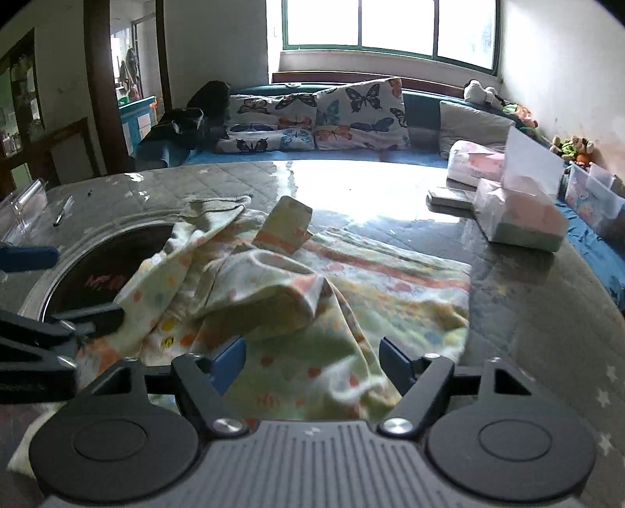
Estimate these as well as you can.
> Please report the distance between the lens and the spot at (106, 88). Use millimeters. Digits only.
1681
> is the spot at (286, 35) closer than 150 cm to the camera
No.
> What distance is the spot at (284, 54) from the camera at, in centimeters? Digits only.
197.8
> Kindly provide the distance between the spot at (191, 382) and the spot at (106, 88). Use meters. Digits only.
2.883
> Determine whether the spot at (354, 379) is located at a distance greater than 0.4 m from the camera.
No.
